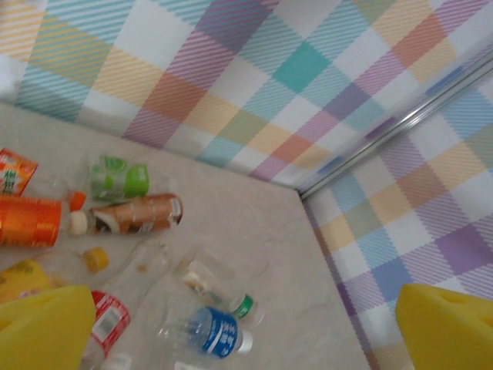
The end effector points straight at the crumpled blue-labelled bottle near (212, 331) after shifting 4.1 cm to the left and 28.5 cm down.
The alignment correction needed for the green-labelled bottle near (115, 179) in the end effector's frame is 19.0 cm to the left and 11.8 cm down.
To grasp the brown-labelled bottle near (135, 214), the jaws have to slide left.
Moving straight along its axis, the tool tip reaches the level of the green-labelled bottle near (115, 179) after 34.6 cm.
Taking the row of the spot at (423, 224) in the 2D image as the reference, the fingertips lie below it.
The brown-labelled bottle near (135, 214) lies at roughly 44.6 cm from the camera.
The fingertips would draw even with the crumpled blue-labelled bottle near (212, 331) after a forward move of 21.3 cm.
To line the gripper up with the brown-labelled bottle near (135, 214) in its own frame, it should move 15.8 cm to the left and 16.1 cm down.
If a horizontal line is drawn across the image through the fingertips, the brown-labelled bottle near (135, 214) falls above it.
